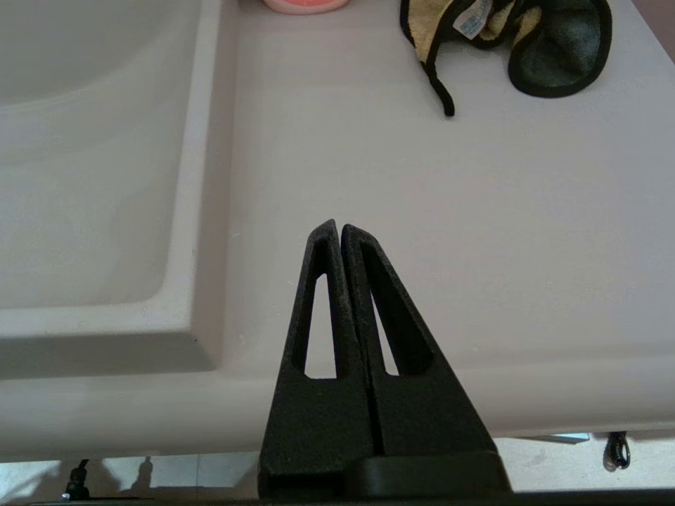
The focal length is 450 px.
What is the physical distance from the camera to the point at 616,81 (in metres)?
0.36

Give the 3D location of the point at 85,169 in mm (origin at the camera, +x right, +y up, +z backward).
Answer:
(-199, 66, -342)

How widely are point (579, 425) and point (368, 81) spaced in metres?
0.27

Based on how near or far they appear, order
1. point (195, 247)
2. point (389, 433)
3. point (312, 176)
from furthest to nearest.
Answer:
point (312, 176) > point (195, 247) > point (389, 433)

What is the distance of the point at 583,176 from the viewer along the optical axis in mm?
312

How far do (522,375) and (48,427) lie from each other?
0.820ft

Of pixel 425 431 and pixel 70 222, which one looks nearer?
pixel 425 431

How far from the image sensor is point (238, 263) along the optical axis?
0.27m

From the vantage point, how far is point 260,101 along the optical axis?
0.34m

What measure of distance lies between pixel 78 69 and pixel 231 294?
28.0 cm

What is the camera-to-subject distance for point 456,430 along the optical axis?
0.236ft

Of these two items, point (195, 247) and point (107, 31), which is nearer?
point (195, 247)

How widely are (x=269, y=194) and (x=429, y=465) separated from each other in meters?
0.25

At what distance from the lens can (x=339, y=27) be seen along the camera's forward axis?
15.27 inches

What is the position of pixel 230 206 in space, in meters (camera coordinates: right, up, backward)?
(-0.070, 0.030, -0.291)

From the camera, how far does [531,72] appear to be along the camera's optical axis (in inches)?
13.49

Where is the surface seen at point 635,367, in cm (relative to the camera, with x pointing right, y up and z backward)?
(16.1, -6.2, -25.2)

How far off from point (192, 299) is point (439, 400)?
0.499ft

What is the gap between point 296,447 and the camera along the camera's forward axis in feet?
0.23

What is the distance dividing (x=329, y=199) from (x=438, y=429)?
0.23m

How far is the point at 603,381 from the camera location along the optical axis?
24.8 centimetres

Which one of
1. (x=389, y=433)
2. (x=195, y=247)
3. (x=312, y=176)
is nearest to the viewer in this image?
(x=389, y=433)

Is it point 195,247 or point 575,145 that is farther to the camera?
point 575,145
